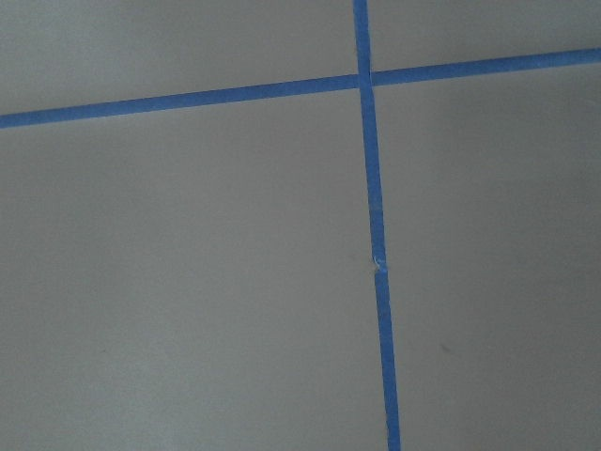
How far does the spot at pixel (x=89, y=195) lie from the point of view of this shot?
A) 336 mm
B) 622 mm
A
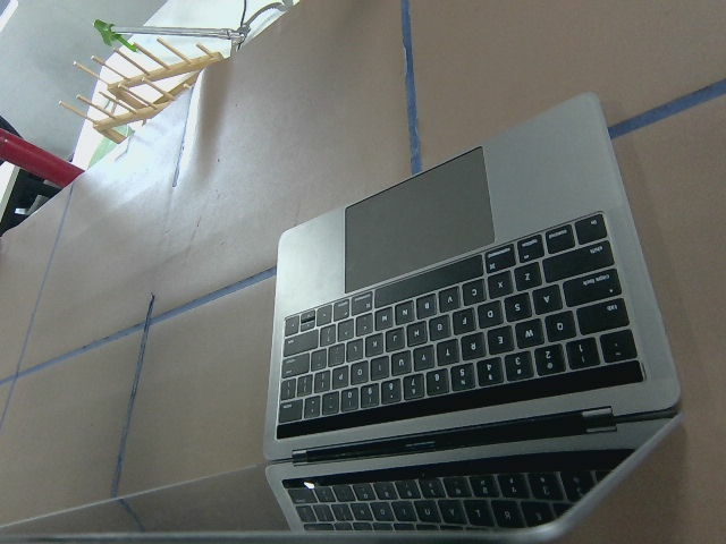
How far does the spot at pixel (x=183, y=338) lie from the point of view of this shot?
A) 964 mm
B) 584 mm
B
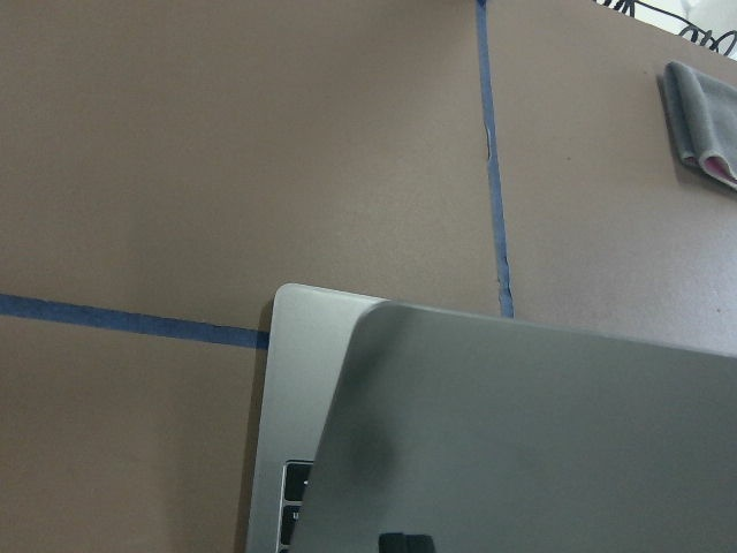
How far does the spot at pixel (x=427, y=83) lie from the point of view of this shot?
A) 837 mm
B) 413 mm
B
